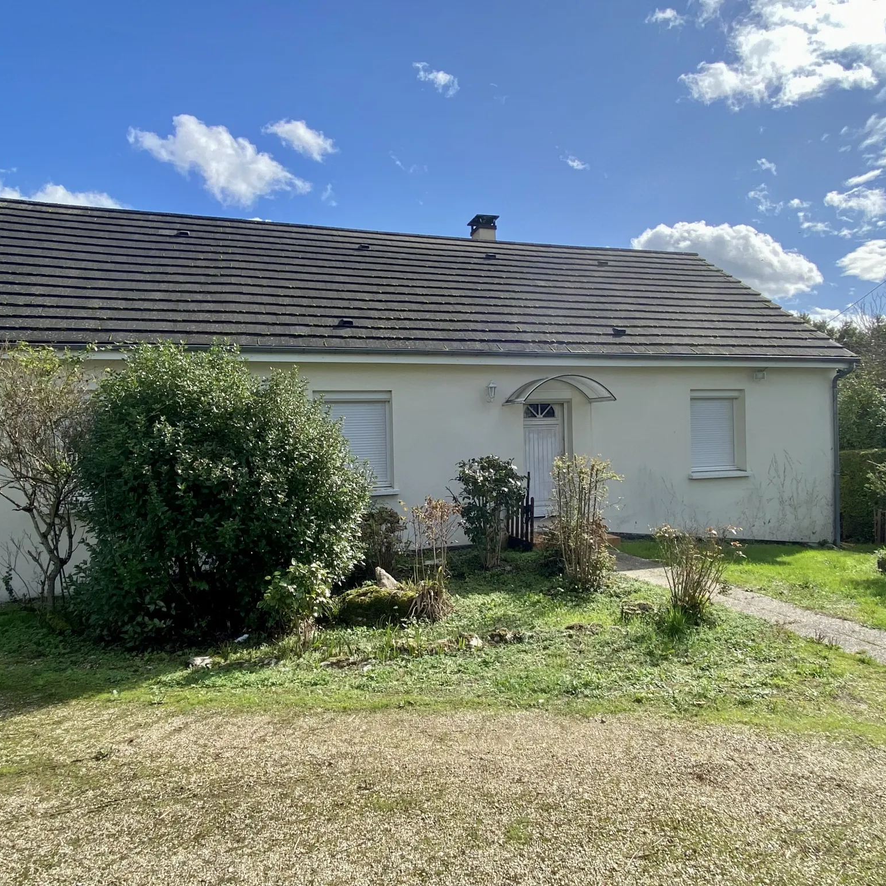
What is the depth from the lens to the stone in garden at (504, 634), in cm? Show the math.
Edge pixels: (488, 635), (525, 635)
True span across the view ≈ 36.2 cm
Span in pixels = 525 − 488 = 37 px
Focal length ≈ 610 px
Depth = focal length × true span ÷ span in pixels = 610 × 36.2 ÷ 37 = 596.8 cm
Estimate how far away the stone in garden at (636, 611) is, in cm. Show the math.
Edge pixels: (620, 612), (654, 607)
True span across the view ≈ 36.7 cm
Span in pixels = √((654 − 620)² + (612 − 607)²) = 34 px
Depth = focal length × true span ÷ span in pixels = 610 × 36.7 ÷ 34 = 658.4 cm
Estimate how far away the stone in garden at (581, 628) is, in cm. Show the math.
Edge pixels: (565, 627), (601, 628)
True span across the view ≈ 36.7 cm
Span in pixels = √((601 − 565)² + (628 − 627)²) = 36 px
Depth = focal length × true span ÷ span in pixels = 610 × 36.7 ÷ 36 = 621.9 cm
